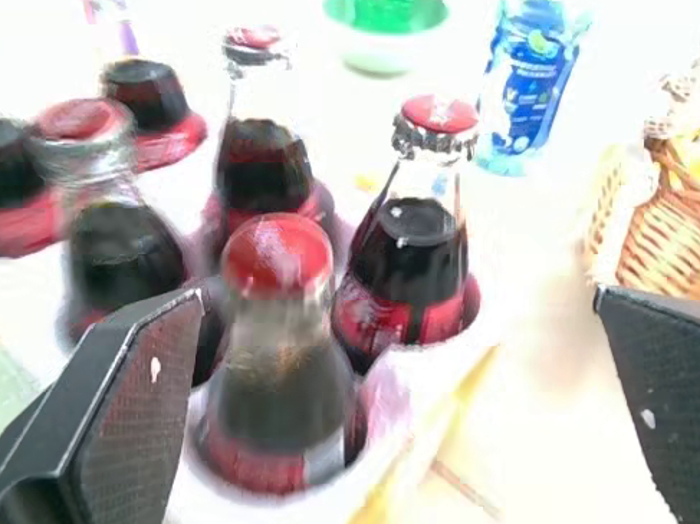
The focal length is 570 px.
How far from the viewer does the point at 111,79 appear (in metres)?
0.250

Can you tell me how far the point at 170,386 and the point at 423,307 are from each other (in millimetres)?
130

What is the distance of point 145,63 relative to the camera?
26.2 cm

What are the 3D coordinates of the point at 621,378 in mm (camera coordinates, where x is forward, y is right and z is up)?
(97, 45, -20)

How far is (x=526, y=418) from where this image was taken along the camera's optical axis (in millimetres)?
313

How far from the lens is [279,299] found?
5.44 inches

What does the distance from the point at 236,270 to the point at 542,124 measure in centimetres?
38.4

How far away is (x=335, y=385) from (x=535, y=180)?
36.8 centimetres

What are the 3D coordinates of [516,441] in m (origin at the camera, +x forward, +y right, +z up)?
(0.302, 0.088, -0.095)

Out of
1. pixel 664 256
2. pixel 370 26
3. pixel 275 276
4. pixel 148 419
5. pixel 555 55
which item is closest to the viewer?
pixel 148 419

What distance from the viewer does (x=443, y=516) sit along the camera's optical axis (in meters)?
0.270

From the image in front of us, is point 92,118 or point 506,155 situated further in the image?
point 506,155

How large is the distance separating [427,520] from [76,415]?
0.243 meters

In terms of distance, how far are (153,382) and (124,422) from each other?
0.010 meters

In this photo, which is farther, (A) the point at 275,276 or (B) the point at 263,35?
(B) the point at 263,35

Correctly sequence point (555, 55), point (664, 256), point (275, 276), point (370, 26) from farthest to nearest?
point (370, 26), point (555, 55), point (664, 256), point (275, 276)

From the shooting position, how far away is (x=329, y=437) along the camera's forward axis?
17.0 cm

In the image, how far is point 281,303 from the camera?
13.9cm

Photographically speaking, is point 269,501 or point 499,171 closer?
point 269,501

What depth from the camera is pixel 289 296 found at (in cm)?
13.8

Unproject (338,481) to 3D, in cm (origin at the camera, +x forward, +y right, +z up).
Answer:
(17.2, -0.4, -6.7)

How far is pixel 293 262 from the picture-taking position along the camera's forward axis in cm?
13.9
